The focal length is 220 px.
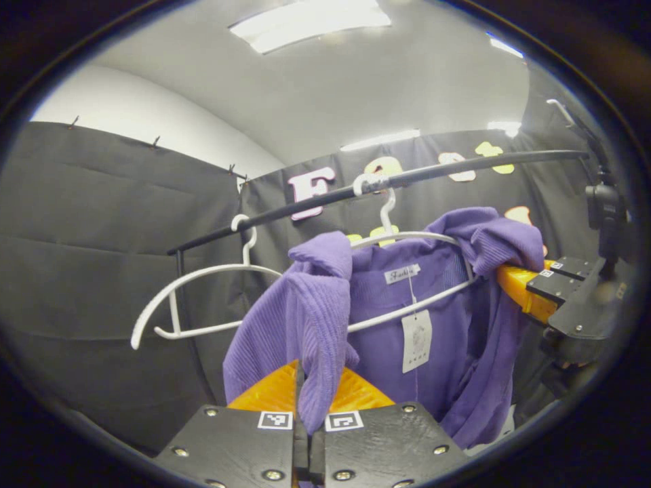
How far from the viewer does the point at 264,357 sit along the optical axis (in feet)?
0.518

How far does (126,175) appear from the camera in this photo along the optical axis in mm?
672

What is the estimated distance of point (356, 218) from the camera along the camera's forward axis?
1.097 m

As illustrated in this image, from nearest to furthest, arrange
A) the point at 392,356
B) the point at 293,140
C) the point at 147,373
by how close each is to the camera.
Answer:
the point at 392,356 < the point at 147,373 < the point at 293,140

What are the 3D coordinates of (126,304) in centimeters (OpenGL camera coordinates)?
(-77.2, -27.3, -54.7)

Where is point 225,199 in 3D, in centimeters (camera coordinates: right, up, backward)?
(-64.4, 33.2, -127.5)

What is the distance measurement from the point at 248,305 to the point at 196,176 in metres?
0.936

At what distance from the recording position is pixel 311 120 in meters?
2.292

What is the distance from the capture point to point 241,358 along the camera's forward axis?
0.486ft

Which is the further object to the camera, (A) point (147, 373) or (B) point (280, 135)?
(B) point (280, 135)

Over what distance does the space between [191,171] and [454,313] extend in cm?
144.3

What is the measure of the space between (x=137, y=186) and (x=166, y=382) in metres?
1.057

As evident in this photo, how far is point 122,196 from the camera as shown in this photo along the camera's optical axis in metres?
0.644

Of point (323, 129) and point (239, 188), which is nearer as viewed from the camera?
point (239, 188)

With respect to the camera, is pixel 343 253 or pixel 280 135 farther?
pixel 280 135

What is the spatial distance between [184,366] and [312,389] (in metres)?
0.962

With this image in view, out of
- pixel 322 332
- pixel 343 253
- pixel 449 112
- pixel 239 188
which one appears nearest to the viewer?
pixel 322 332

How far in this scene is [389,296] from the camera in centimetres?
25.5

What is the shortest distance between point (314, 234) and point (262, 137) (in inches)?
87.45

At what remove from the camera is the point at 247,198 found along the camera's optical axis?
1.373 meters

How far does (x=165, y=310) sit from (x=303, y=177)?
1.112 metres

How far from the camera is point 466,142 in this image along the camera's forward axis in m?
0.956

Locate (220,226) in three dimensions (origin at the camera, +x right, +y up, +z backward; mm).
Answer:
(-613, 122, -1156)
